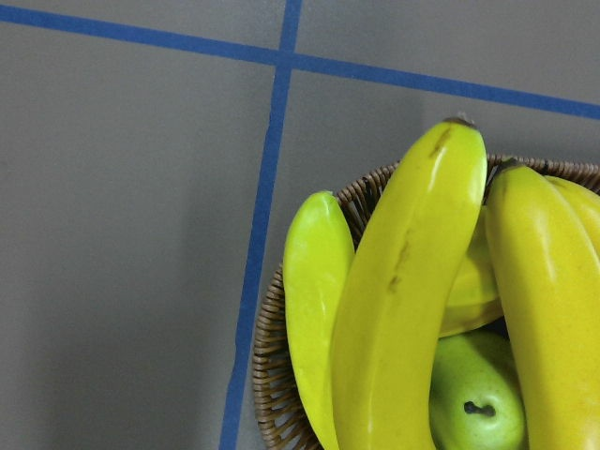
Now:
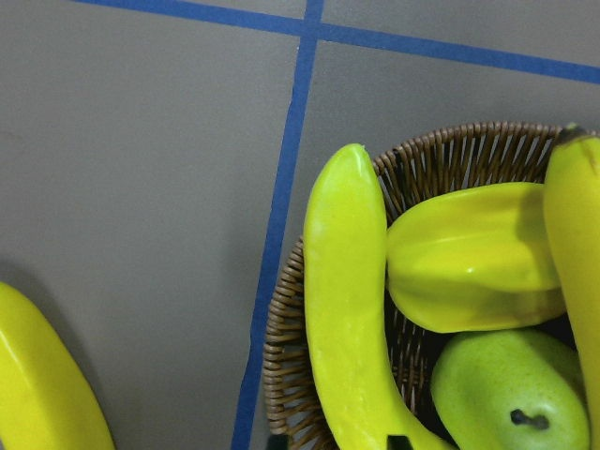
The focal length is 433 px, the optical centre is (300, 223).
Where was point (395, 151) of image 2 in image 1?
[364, 179]
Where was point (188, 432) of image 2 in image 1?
[180, 435]
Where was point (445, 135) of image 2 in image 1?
hidden
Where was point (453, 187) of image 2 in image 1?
hidden
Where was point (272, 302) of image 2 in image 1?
[258, 317]
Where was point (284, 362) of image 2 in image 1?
[270, 370]
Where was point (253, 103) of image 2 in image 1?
[233, 128]
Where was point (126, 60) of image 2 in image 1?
[108, 86]
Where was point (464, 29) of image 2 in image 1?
[423, 60]
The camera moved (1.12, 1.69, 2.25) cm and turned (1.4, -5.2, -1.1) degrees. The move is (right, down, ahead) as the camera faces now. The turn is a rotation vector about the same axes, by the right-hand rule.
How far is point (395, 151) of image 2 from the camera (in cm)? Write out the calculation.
Same point in image 1: (364, 179)
Lens distortion: small
With the camera's turn undone = (364, 179) rotated by (-1.4, 5.2, 1.1) degrees = (405, 191)
Parallax in y = 191 − 151 = 40 px
Pixels from centre = 191 − 223 = -32 px
Depth = (focal length × move down − pixels from centre × move ahead) / parallax = (433 × 1.69 − (-32) × 2.25) / 40 = (731.77 − (-72)) / 40 = 803.77 / 40 = 20.1 cm
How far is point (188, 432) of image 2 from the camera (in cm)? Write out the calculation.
Same point in image 1: (180, 435)
Lens distortion: small
With the camera's turn undone = (180, 435) rotated by (-1.4, 5.2, 1.1) degrees = (216, 442)
Parallax in x = 216 − 188 = 28 px
Pixels from centre = 216 − 300 = -84 px
Depth = (focal length × move right − pixels from centre × move ahead) / parallax = (433 × 1.12 − (-84) × 2.25) / 28 = (484.96 − (-189)) / 28 = 673.96 / 28 = 24.1 cm
